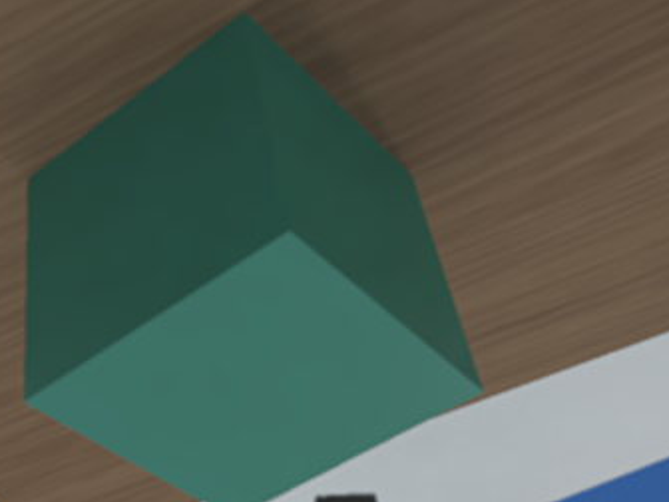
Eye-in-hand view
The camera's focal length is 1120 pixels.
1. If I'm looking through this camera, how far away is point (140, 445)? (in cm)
approx. 18.6 cm
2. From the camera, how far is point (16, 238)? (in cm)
approx. 21.9 cm
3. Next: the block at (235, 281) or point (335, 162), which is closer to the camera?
the block at (235, 281)
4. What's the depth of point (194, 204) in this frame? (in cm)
approx. 17.2 cm
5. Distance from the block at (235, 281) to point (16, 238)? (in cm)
approx. 7.7 cm
